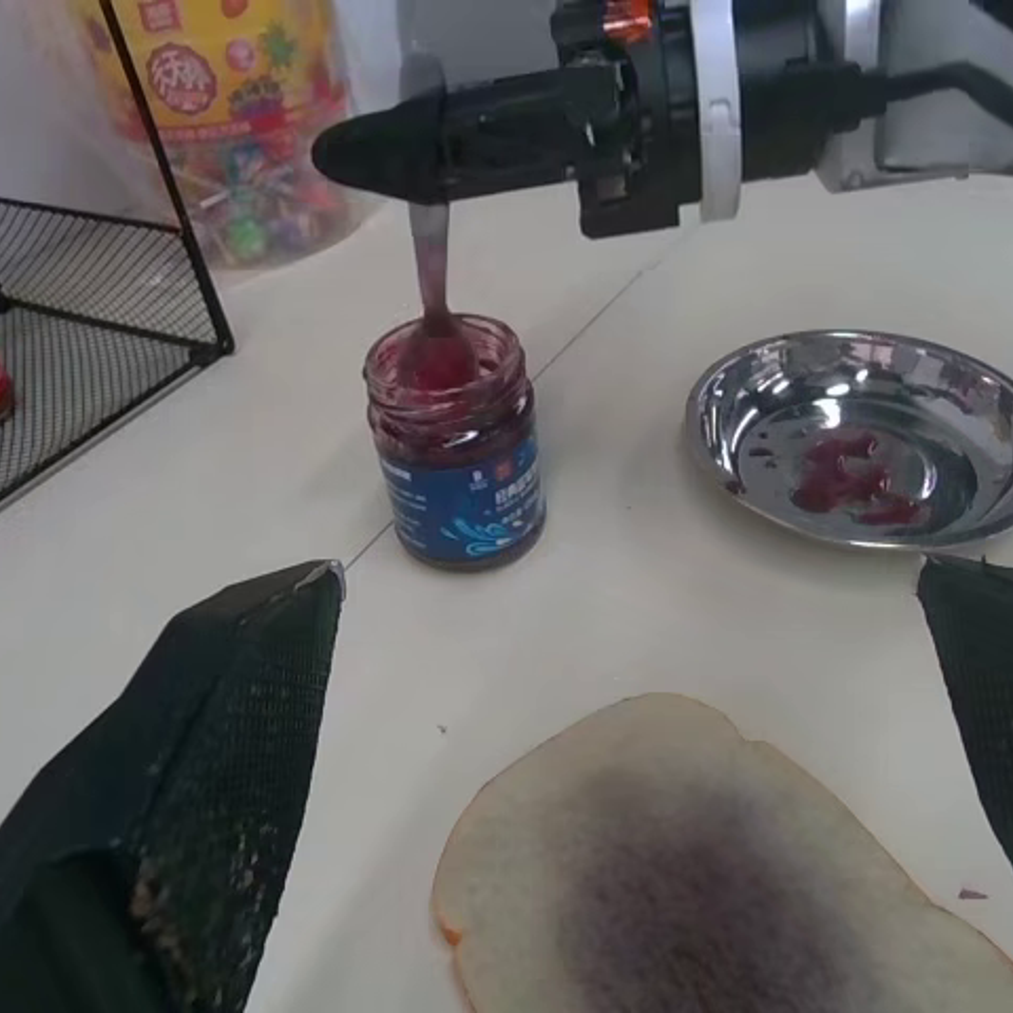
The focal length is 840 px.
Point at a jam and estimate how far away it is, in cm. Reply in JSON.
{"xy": [452, 444], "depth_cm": 27.1}
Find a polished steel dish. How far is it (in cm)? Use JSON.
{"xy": [862, 437], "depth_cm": 34.8}
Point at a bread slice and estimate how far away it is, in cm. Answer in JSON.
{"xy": [655, 864], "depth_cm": 21.0}
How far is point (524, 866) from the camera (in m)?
0.213
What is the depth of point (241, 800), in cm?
7.0
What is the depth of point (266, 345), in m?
0.452
